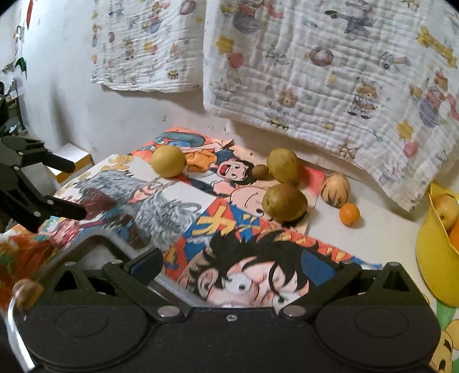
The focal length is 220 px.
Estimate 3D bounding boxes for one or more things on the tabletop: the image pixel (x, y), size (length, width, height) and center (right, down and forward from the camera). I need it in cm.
- small brown fruit: [284, 202]; [6.2, 3.2, 4.8]; [7.4, 3.0, 28.2] cm

